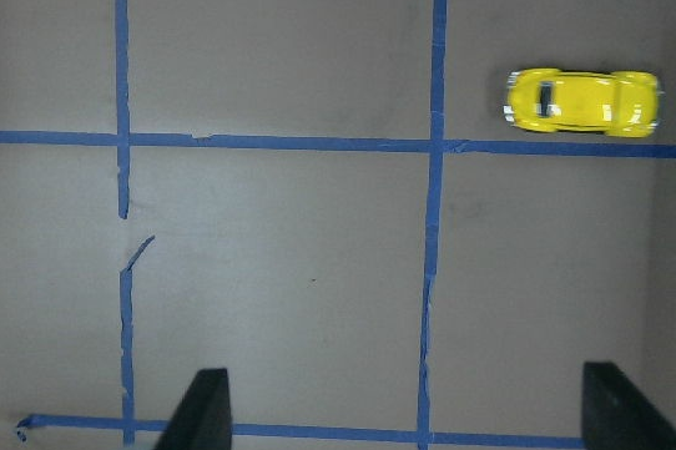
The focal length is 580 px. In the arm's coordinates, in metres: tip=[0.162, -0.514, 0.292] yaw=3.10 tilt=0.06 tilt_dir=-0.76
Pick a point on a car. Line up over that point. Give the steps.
Car: at (549, 100)
Going straight down, the gripper lands at: (393, 222)
Error right in the picture: about 0.115 m
Error up in the picture: about 0.093 m
Picture right, in the arm's axes = (cos(yaw), sin(yaw)) = (cos(3.10), sin(3.10)) = (-0.999, 0.042)
Picture up, in the arm's axes = (-sin(yaw), cos(yaw)) = (-0.042, -0.999)
Move = error right * picture right + error up * picture up = 0.115 * (-0.999, 0.042) + 0.093 * (-0.042, -0.999) = (-0.119, -0.088) m
Goal = tip + move = (0.162, -0.514) + (-0.119, -0.088) = (0.043, -0.602) m
Length of the move = sqrt((-0.119)^2 + (-0.088)^2) = 0.148 m
Lined up before moving (within 0.02 m)? 0.148 >= 0.02, so no
